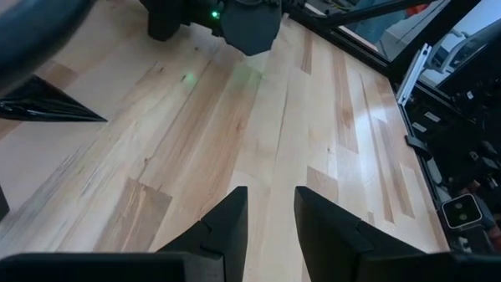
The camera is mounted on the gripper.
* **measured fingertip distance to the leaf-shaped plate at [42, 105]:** 22.6cm.
